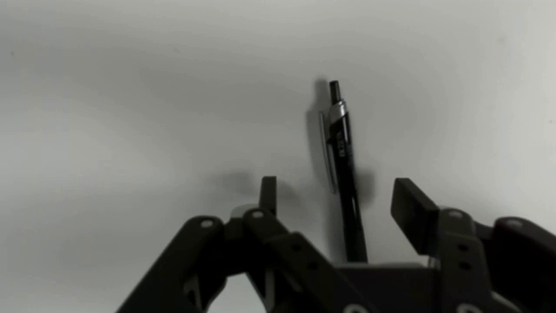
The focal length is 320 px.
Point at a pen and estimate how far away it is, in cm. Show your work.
Pixel: (336, 144)
Endpoints: (327, 174), (354, 170)
Span in pixels = sqrt((354 - 327)^2 + (174 - 170)^2) = 27 px
Actual span: about 1.5 cm
Distance = focal length * actual span / span in pixels = 320 * 1.5 / 27 = 17.8 cm
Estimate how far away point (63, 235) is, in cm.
19.0
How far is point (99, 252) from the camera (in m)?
0.193
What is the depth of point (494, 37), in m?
0.159
